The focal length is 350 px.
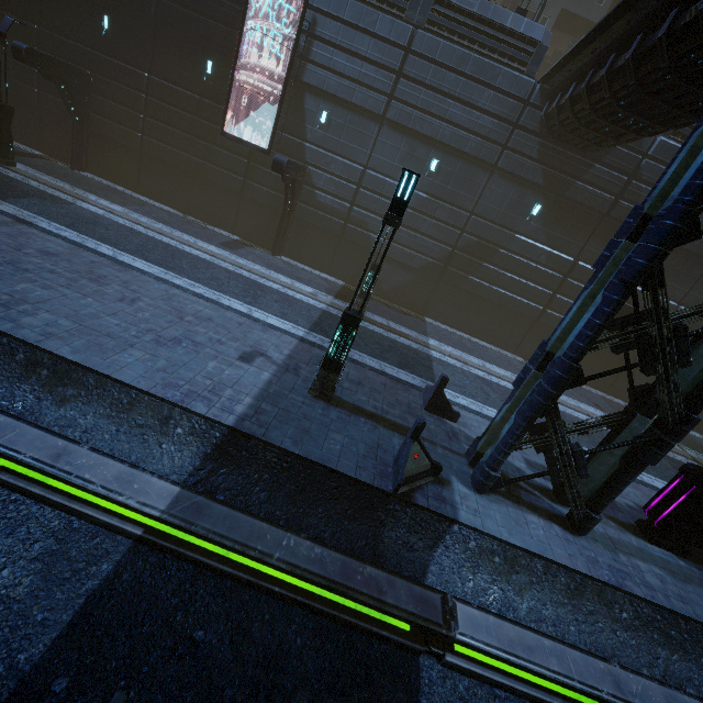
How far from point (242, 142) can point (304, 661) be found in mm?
19747

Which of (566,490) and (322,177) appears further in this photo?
(322,177)

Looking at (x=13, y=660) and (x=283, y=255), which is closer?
(x=13, y=660)

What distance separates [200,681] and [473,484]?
6218mm

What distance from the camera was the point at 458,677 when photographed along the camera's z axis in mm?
5777

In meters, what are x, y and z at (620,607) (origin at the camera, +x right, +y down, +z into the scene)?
(5.63, 5.37, 7.36)

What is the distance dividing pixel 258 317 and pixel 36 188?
39.5ft

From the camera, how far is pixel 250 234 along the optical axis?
20438mm

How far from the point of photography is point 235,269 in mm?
15469

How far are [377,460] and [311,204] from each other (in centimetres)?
1558

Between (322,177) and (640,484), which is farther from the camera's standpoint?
(322,177)

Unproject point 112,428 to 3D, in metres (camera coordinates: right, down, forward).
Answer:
(-4.73, 1.53, 6.96)

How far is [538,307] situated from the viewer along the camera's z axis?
1950 cm

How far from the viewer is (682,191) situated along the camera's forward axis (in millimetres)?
5742

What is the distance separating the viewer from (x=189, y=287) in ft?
39.9

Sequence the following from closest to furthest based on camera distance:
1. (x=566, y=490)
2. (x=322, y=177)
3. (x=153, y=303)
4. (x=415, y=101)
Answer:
(x=566, y=490)
(x=153, y=303)
(x=415, y=101)
(x=322, y=177)

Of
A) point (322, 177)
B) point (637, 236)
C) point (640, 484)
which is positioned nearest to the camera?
point (637, 236)

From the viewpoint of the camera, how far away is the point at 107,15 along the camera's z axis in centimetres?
1720

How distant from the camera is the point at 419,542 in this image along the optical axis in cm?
719

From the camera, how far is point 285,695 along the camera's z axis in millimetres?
4777

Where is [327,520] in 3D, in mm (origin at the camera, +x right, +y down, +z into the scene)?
(-472, 3373, 7031)

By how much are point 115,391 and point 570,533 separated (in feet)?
34.9

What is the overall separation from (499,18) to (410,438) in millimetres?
19216
